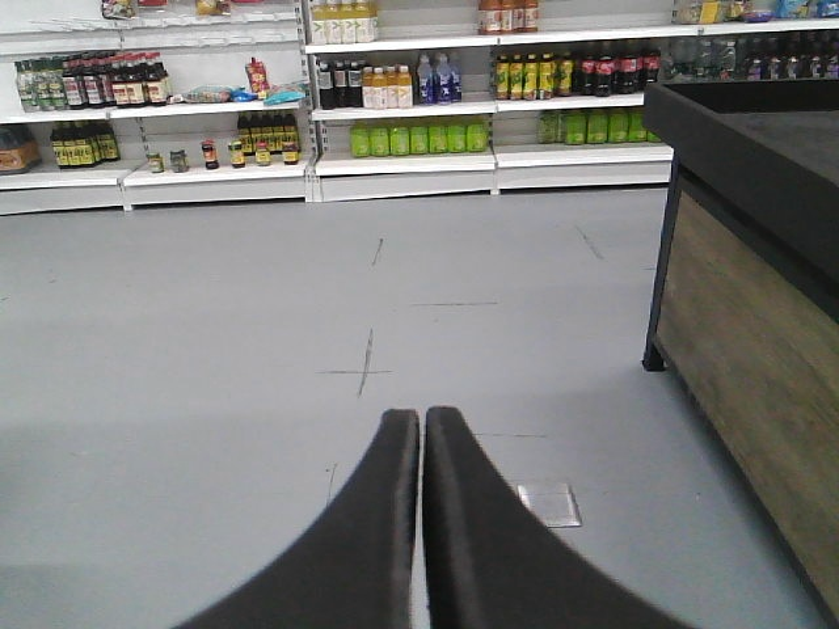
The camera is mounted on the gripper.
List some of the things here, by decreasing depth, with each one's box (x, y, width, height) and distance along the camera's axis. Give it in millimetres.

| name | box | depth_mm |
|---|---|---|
| green bottle | [429, 119, 19, 36] | 3350 |
| green bottle | [370, 127, 19, 30] | 3341 |
| green bottle | [467, 118, 22, 35] | 3337 |
| green bottle | [564, 110, 23, 35] | 3334 |
| green bottle | [586, 109, 22, 35] | 3323 |
| green bottle | [409, 123, 20, 32] | 3322 |
| green bottle | [350, 123, 21, 34] | 3318 |
| green bottle | [447, 118, 20, 35] | 3318 |
| green bottle | [608, 109, 21, 34] | 3317 |
| white store shelf | [315, 152, 181, 26] | 3317 |
| green bottle | [389, 124, 21, 32] | 3311 |
| white store shelf | [494, 143, 179, 26] | 3292 |
| white store shelf | [312, 93, 185, 29] | 3169 |
| white store shelf | [497, 93, 147, 20] | 3121 |
| white store shelf | [109, 101, 191, 18] | 3108 |
| white store shelf | [305, 35, 193, 19] | 3046 |
| white store shelf | [498, 25, 199, 21] | 3000 |
| black and wooden counter | [644, 81, 195, 535] | 1240 |

